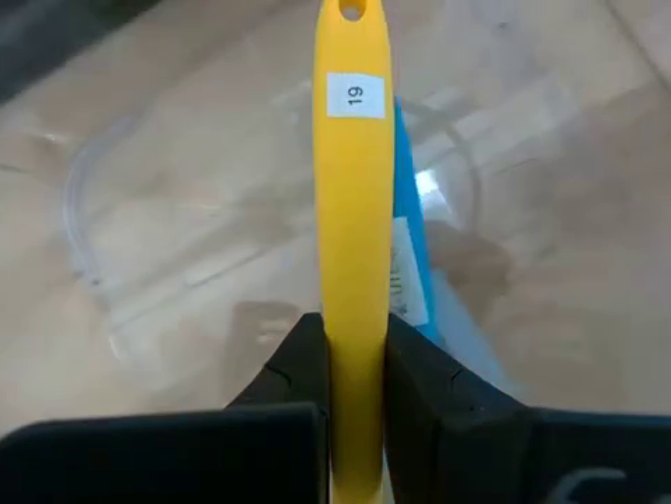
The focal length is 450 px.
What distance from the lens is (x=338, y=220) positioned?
8.3 centimetres

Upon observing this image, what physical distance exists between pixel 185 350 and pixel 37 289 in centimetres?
5.3

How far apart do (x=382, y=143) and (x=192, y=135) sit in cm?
7.3

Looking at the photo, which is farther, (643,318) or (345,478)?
(643,318)

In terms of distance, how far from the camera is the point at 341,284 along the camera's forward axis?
84 millimetres

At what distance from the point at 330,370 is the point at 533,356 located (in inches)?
2.41

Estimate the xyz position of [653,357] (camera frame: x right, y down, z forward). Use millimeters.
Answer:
(80, 27, 117)

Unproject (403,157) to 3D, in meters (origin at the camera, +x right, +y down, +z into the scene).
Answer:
(0.015, -0.022, 0.105)

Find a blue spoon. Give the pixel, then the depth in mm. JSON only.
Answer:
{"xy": [414, 266], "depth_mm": 100}

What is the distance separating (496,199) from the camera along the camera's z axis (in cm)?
12.2

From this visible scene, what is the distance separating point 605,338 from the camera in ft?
0.387

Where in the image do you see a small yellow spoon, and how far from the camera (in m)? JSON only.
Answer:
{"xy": [352, 167], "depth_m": 0.082}

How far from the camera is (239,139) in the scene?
0.427 feet

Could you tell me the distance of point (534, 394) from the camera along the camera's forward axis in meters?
0.119

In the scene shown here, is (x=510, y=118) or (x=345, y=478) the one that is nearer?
(x=345, y=478)

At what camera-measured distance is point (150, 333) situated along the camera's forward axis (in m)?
0.133

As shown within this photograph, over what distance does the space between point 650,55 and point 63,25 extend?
0.163 metres

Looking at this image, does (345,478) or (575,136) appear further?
(575,136)

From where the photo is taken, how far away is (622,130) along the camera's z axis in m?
0.119
